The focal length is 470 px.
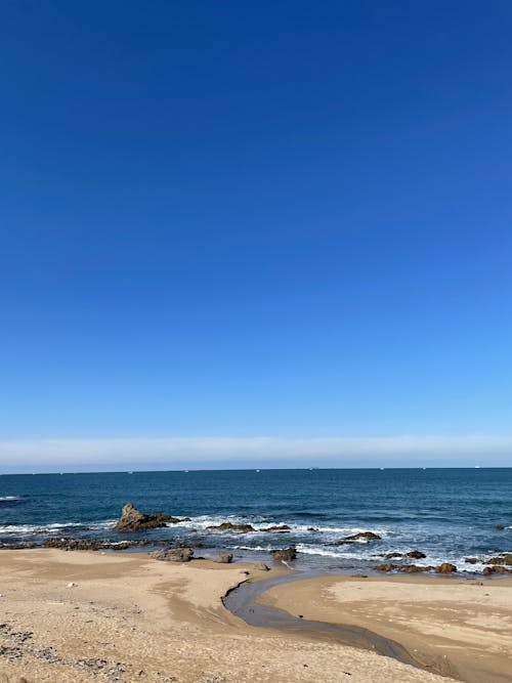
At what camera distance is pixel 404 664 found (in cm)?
1672

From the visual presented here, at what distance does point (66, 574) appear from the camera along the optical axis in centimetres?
3266

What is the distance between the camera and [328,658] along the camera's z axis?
16.6 m

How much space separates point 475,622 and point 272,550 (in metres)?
22.7

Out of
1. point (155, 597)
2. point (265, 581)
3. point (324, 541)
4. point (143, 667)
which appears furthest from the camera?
point (324, 541)

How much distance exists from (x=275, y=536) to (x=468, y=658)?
112 ft

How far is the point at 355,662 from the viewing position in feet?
53.6

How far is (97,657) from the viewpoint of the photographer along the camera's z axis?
15562 mm

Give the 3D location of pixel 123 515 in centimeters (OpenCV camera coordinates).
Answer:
(-1643, 2156, 5859)

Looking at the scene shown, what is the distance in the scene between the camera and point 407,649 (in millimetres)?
18906

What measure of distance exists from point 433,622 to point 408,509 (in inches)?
2237

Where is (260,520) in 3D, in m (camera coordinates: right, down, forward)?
(0.61, 23.89, 63.06)

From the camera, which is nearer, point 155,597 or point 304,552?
point 155,597

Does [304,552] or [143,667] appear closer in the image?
[143,667]

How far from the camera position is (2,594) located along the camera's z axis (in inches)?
1003

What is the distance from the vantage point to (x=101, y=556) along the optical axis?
40.3m

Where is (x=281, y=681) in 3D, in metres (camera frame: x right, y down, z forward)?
(0.76, 10.29, 14.32)

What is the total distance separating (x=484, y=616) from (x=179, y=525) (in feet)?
144

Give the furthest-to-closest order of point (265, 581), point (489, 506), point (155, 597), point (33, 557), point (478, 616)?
point (489, 506), point (33, 557), point (265, 581), point (155, 597), point (478, 616)

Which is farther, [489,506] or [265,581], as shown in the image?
[489,506]

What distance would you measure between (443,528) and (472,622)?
35.3 m

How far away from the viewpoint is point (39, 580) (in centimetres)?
3053

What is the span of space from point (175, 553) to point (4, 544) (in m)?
21.0
